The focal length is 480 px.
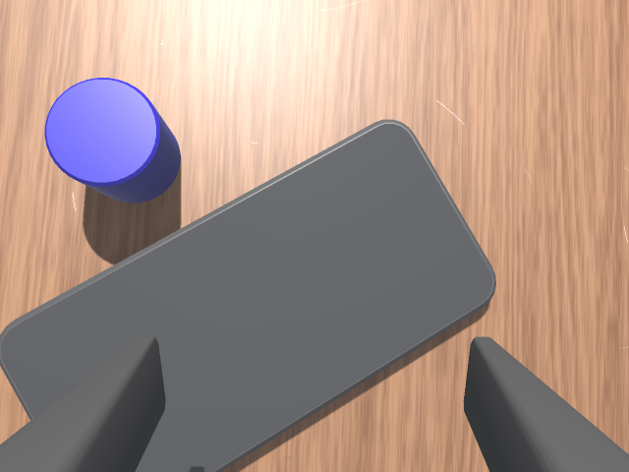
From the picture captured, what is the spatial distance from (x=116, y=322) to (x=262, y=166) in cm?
6.5

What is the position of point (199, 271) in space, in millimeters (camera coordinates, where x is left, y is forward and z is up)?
(34, 142, -11)

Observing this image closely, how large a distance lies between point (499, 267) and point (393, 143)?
0.181 ft

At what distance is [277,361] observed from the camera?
0.142 meters

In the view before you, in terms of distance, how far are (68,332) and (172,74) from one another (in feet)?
0.281

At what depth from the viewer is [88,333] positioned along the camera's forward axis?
0.452 ft

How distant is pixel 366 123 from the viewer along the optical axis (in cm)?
15.9

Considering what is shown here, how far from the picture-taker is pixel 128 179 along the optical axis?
0.401 ft

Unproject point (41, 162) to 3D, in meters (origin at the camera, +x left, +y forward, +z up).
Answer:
(0.085, 0.149, 0.023)

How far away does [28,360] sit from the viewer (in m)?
0.136

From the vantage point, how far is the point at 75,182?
14.9 centimetres

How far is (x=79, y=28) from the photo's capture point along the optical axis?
15.3cm

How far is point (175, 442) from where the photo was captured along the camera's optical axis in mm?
137

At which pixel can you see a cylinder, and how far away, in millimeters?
(112, 141), 122 millimeters

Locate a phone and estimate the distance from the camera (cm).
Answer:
[269,300], 14.3 cm

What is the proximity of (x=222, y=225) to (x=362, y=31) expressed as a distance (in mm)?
81
